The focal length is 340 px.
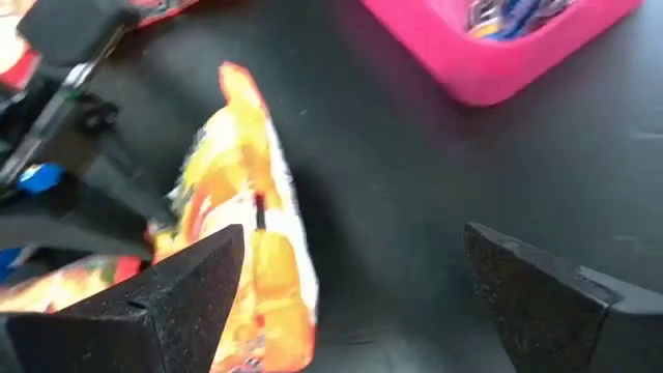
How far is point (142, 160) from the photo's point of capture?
236 mm

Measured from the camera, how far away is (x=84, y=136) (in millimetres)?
162

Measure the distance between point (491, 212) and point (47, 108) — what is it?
21.4cm

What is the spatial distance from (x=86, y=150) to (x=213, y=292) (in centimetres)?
12.9

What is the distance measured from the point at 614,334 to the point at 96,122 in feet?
0.67

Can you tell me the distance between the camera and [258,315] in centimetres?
13.5

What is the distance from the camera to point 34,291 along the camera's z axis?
0.603ft

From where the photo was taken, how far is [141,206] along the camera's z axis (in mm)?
181

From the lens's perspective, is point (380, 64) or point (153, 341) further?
point (380, 64)

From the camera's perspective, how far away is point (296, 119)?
0.685ft

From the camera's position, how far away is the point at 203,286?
78mm

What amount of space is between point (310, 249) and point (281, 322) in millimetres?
55

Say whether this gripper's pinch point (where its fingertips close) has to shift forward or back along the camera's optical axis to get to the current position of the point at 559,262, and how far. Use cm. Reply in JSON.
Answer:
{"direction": "back", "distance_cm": 3.1}

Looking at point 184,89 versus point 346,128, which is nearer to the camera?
point 346,128

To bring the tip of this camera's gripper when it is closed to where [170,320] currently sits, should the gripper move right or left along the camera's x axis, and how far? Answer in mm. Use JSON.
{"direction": "left", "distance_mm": 42}

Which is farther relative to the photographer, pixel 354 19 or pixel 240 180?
pixel 354 19

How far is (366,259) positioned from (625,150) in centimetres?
13.2

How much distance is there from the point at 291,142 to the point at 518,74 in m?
0.12

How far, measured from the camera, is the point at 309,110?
0.21 m

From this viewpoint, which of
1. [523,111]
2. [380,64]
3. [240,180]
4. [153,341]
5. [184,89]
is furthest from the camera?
[184,89]

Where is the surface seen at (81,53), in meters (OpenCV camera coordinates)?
(-0.104, -0.055, 0.140)

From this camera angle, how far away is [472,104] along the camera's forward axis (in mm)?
179

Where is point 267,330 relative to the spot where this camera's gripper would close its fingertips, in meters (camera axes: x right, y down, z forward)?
(-0.036, 0.040, 0.026)

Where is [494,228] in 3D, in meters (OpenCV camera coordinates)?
(0.079, 0.021, 0.162)

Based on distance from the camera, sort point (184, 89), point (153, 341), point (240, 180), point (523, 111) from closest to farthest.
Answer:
point (153, 341)
point (240, 180)
point (523, 111)
point (184, 89)

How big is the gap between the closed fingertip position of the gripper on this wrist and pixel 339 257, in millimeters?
74

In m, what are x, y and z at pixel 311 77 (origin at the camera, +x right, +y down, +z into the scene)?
(-0.012, -0.068, 0.214)
